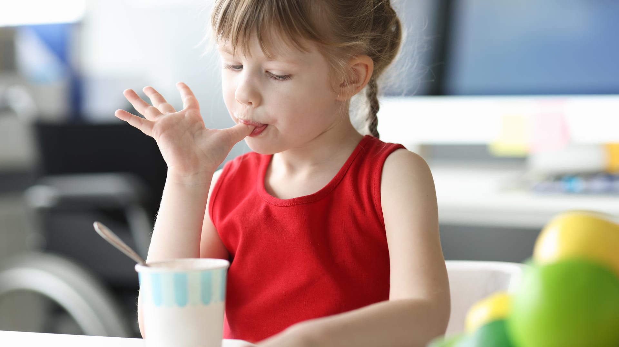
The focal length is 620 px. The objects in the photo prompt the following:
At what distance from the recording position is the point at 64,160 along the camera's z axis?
7.00 ft

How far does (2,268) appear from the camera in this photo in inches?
76.3

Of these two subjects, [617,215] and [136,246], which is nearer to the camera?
[617,215]

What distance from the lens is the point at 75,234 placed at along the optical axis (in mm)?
2006

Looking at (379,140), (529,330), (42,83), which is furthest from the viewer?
(42,83)

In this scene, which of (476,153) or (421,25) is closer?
(421,25)

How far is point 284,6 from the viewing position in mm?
732

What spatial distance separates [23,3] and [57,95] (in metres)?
0.48

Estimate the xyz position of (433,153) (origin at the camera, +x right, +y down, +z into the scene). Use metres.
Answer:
(0.46, -0.07, 2.30)

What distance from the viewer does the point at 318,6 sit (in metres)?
0.77

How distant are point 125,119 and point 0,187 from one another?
207 centimetres

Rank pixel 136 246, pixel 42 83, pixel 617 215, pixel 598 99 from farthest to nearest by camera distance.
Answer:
pixel 42 83
pixel 136 246
pixel 598 99
pixel 617 215

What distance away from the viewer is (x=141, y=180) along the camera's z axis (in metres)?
2.14

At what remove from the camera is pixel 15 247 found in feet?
8.00

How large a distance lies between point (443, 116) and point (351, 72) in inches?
41.3

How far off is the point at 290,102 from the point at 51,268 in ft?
4.21

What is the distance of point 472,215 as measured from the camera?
150cm

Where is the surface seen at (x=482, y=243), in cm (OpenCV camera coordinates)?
(52, 21, 187)

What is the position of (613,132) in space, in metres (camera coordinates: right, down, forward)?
(0.78, -0.10, 1.60)

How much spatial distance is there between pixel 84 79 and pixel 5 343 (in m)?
2.67

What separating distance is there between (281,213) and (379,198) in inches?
5.3

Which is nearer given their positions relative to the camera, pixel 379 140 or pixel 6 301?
pixel 379 140

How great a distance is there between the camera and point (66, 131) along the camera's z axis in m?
2.12
